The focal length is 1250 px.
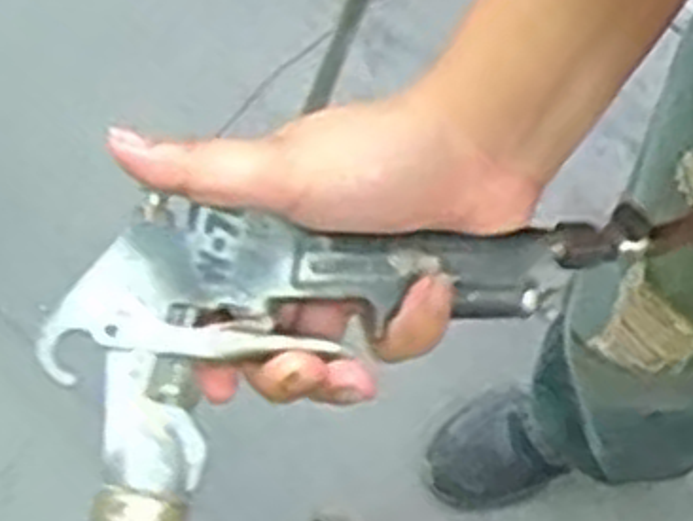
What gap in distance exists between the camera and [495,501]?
1225 mm

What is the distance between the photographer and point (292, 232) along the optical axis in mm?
408

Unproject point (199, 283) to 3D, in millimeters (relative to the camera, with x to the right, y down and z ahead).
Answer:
(-47, 7, 400)

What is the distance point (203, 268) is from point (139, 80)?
1029 mm

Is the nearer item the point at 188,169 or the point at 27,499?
the point at 188,169

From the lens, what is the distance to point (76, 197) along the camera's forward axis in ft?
4.54

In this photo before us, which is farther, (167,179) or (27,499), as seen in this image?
(27,499)

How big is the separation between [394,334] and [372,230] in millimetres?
35

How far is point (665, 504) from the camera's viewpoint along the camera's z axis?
1.21 meters

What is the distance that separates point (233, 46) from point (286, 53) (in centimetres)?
6.1

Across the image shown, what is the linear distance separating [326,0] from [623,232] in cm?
104.7

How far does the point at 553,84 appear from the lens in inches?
15.77

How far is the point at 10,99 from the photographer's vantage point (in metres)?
1.44

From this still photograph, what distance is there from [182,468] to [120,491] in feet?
0.07

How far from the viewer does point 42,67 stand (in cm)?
146.9

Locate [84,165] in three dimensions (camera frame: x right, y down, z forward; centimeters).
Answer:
(-29.0, -10.5, 137.3)

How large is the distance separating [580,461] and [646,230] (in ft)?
2.44

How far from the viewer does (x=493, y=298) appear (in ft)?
1.37

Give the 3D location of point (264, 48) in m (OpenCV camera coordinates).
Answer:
(-0.094, -0.241, 1.415)

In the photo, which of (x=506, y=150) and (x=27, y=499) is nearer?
(x=506, y=150)

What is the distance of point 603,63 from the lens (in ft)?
1.34
